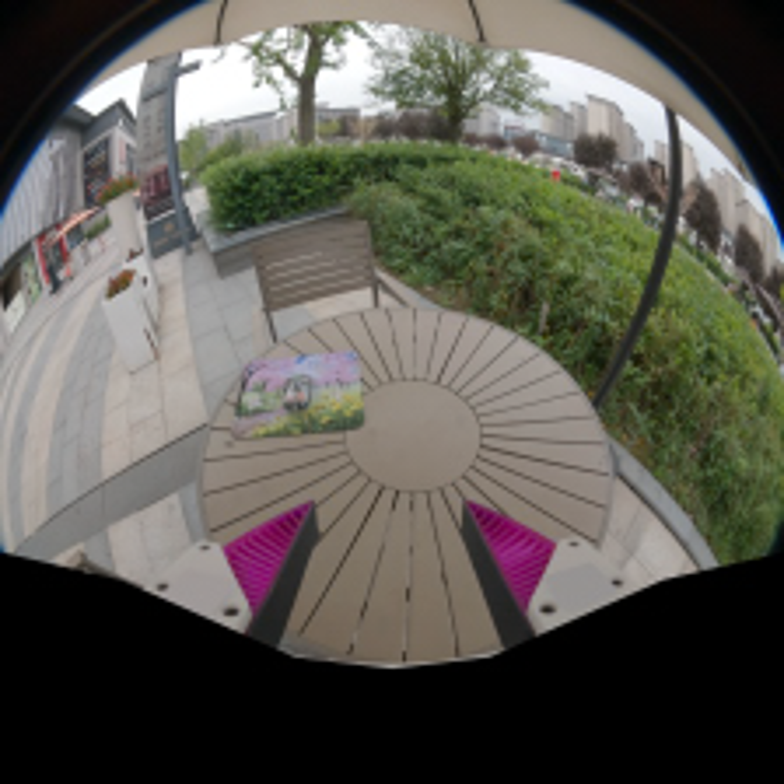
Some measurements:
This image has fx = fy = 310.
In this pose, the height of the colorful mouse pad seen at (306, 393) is 1.0 in.
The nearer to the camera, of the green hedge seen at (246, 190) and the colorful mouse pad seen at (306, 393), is the colorful mouse pad.
